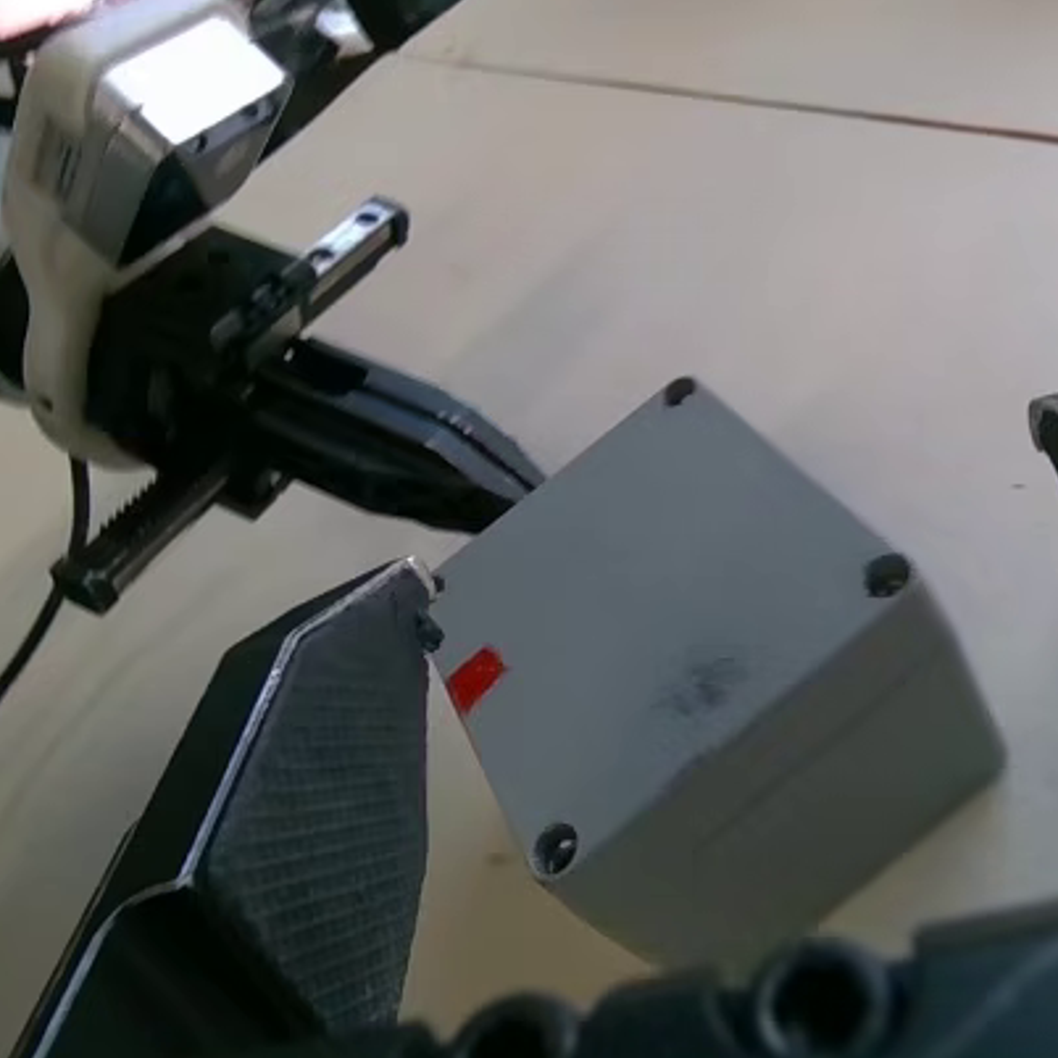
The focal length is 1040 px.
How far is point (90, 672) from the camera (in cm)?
35.4
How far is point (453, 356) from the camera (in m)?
0.366
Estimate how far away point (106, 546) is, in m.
0.238
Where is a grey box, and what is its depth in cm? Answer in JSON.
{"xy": [722, 711], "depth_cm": 14.8}
